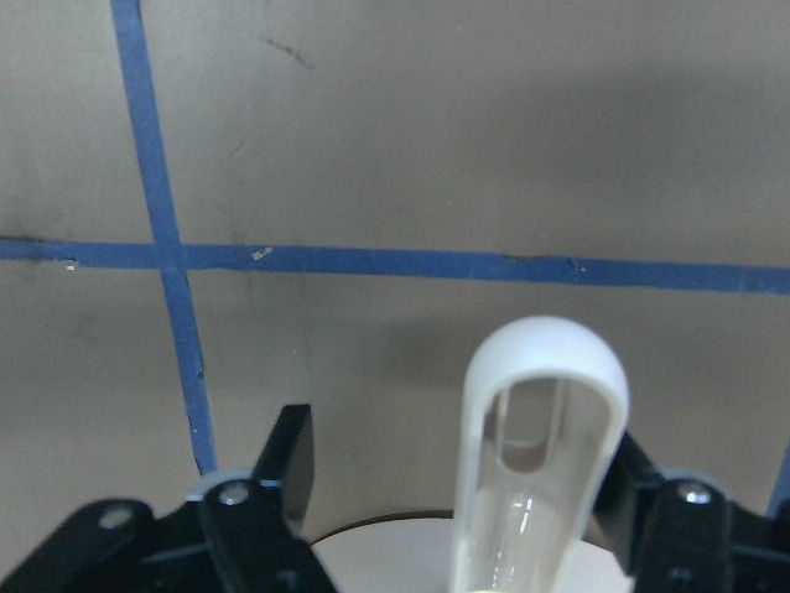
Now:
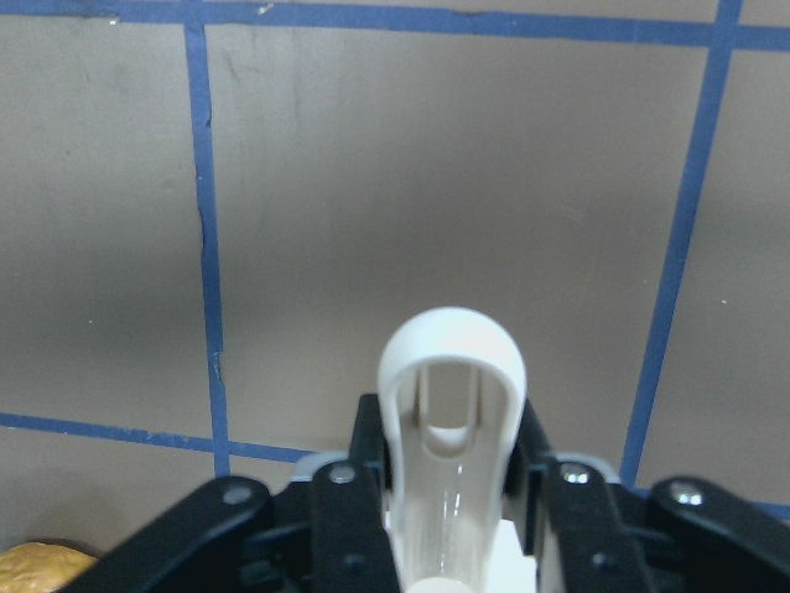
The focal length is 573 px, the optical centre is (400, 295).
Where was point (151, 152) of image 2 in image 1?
[130, 405]
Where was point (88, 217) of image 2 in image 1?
[61, 470]
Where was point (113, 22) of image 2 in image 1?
[70, 268]
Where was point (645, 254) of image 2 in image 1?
hidden
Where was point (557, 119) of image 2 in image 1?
[638, 375]
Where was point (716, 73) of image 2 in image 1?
out of view
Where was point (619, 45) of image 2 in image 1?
[720, 293]
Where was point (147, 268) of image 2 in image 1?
hidden
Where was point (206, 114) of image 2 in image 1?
[194, 365]
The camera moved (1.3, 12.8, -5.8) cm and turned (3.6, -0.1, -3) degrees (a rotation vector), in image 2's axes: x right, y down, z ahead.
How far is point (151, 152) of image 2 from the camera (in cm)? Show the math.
Same point in image 1: (130, 405)
Lens distortion: small
Without the rotation = (130, 405) rotated by (-3.6, 0.1, 3) degrees = (121, 428)
Shift in y = 428 − 152 = 276 px
Pixels from centre = 428 − 295 = 133 px
Depth = (focal length × move down − pixels from centre × move ahead) ÷ shift = (573 × 12.8 − 133 × (-5.8)) ÷ 276 = (7334.4 − (-771.4)) ÷ 276 = 8105.8 ÷ 276 = 29.4 cm
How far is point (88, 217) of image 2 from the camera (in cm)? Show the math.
Same point in image 1: (61, 470)
Lens distortion: small
Without the rotation = (61, 470) rotated by (-3.6, 0.1, 3) degrees = (46, 491)
Shift in y = 491 − 217 = 274 px
Pixels from centre = 491 − 295 = 196 px
Depth = (focal length × move down − pixels from centre × move ahead) ÷ shift = (573 × 12.8 − 196 × (-5.8)) ÷ 274 = (7334.4 − (-1136.8)) ÷ 274 = 8471.2 ÷ 274 = 30.9 cm
